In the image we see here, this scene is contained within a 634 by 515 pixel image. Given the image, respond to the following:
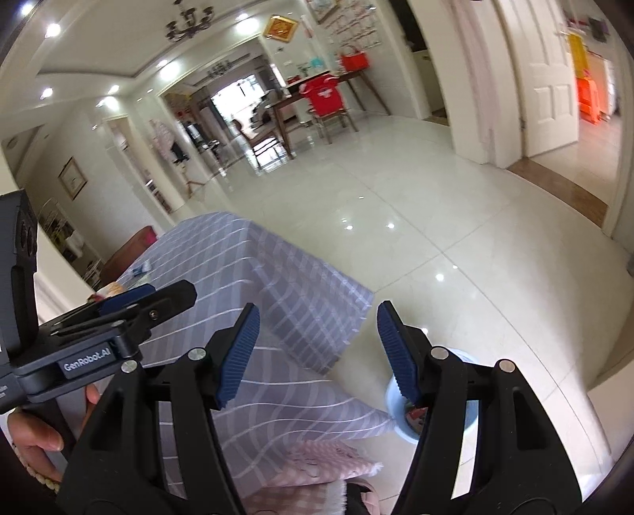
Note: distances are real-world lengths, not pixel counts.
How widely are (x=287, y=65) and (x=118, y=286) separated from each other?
451.9 cm

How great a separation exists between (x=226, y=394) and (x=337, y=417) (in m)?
0.292

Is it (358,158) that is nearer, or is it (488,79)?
(488,79)

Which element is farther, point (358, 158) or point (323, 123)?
point (323, 123)

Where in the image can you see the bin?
[469, 415]

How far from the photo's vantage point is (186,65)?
9.637 feet

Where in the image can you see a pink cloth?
(317, 464)

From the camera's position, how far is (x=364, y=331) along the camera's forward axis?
906mm

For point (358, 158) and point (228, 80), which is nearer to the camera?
point (358, 158)

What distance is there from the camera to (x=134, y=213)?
258.6 cm

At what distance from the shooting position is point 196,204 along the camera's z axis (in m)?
3.408

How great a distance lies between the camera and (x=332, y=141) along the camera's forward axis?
2782 millimetres

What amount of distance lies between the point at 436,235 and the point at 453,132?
2.916 ft

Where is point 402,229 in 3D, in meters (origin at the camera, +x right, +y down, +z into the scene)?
(0.434, -0.080, 1.233)

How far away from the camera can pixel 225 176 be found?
3.810 meters

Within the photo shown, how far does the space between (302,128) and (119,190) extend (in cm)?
320.4

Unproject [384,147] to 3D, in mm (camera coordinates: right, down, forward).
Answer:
(600, -897, 2082)

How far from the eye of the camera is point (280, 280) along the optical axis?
0.328 m

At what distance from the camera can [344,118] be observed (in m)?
3.299
